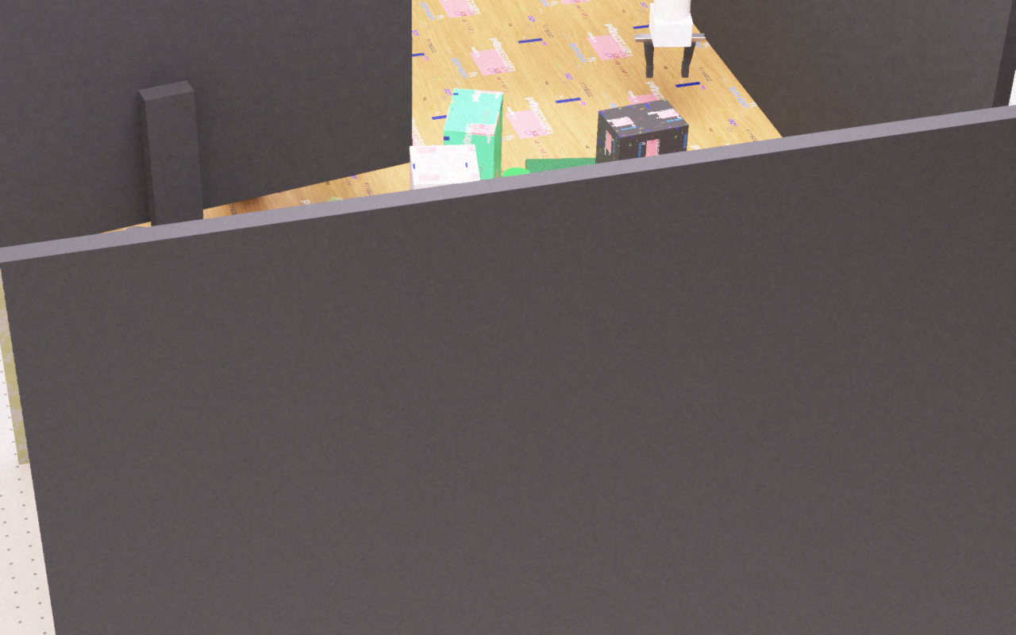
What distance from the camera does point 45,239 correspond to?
2251 millimetres

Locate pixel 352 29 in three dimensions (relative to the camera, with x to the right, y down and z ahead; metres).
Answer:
(-0.175, -0.324, 2.276)

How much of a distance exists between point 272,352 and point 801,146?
1.530 feet

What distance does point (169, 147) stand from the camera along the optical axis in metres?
2.224

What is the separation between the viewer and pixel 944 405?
6.232ft

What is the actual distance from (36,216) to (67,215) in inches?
1.37

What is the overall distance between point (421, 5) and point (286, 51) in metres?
0.743

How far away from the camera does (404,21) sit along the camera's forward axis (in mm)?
2300

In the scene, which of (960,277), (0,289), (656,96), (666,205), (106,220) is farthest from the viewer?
(0,289)

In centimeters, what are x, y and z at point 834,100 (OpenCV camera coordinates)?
(40.6, -27.0, 251.6)

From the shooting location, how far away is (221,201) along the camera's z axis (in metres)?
2.326

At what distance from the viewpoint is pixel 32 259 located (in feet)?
4.977

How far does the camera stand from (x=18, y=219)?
7.289 ft

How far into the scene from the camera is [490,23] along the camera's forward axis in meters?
2.931

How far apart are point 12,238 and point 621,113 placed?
2.353 feet

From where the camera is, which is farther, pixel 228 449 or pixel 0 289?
pixel 0 289

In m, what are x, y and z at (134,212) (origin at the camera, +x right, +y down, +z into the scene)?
(-0.421, -0.119, 2.283)

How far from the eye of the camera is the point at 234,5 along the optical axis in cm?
219.3

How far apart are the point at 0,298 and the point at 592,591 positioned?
148.9cm

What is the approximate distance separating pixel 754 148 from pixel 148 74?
80.1cm

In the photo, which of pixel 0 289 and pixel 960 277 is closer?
pixel 960 277

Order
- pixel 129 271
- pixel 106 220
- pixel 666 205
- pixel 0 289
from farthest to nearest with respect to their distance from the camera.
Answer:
pixel 0 289 → pixel 106 220 → pixel 666 205 → pixel 129 271

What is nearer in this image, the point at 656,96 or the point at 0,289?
the point at 656,96
